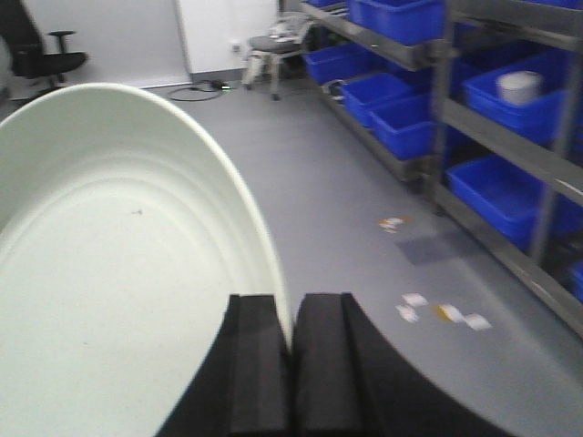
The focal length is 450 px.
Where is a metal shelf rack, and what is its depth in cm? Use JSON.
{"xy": [510, 147], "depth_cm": 152.2}
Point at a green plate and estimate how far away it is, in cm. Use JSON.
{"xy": [110, 274], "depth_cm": 18.3}
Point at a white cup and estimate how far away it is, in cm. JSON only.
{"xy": [519, 86], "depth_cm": 153.1}
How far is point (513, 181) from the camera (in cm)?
189.5
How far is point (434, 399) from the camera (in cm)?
7.2
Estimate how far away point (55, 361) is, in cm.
18.7
